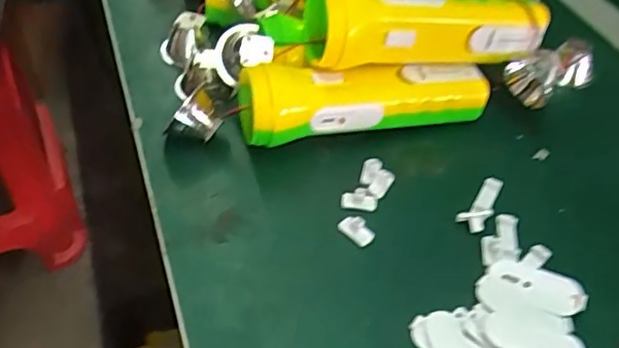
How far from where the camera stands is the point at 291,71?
37.7cm

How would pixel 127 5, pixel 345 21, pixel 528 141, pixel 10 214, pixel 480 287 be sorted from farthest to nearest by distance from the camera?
pixel 10 214 > pixel 127 5 > pixel 528 141 > pixel 345 21 > pixel 480 287

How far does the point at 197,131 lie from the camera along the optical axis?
0.38 metres

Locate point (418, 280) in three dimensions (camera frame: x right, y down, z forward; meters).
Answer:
(0.059, 0.058, 0.320)

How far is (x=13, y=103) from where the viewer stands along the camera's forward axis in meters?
1.06

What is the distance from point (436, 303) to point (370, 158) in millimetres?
107

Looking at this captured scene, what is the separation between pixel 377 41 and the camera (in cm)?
37.2

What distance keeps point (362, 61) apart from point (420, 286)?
15.0cm

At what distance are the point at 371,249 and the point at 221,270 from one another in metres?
0.09

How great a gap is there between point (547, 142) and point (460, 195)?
92 mm

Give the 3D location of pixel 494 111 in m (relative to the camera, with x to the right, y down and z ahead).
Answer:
(0.133, -0.045, 0.423)

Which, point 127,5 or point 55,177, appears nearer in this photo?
point 127,5

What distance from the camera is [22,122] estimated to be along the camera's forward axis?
108.5 cm

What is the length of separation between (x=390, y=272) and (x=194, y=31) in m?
0.23

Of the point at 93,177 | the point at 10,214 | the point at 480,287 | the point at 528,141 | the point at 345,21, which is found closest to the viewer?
the point at 480,287

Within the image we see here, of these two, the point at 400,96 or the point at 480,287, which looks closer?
the point at 480,287

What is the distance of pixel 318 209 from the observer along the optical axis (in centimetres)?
35.4

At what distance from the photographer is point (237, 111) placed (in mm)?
372

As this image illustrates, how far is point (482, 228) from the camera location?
0.35 meters

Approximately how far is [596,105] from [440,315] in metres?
0.24

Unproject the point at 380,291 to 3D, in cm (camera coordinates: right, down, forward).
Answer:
(3.8, 6.3, 31.8)

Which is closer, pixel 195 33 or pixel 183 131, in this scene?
pixel 183 131

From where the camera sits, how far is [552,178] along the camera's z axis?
38.9 cm
